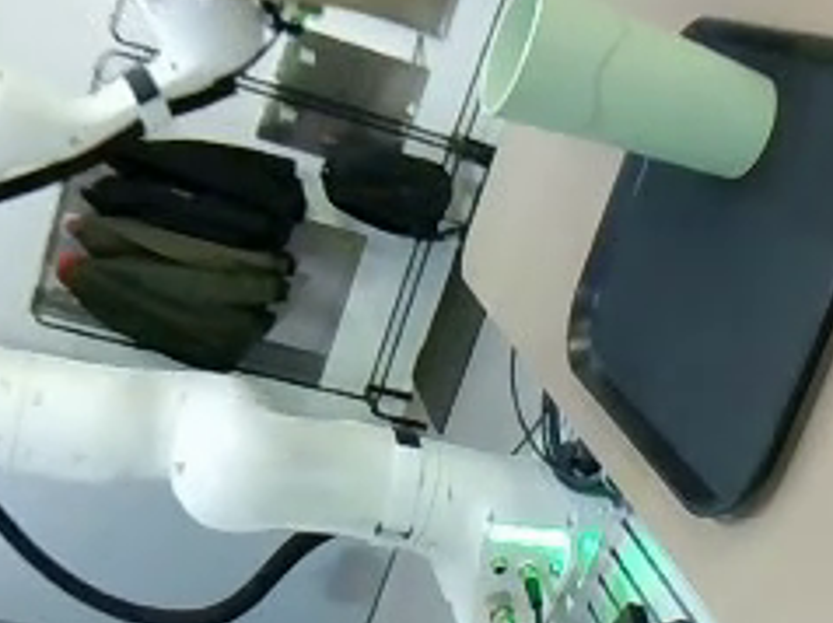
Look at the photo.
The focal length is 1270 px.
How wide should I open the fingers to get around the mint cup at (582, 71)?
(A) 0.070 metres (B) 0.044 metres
(A)
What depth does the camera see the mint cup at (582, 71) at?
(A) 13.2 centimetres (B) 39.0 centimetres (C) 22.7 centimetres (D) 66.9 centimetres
(D)
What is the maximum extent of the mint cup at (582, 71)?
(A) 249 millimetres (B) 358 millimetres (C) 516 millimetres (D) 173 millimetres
(D)
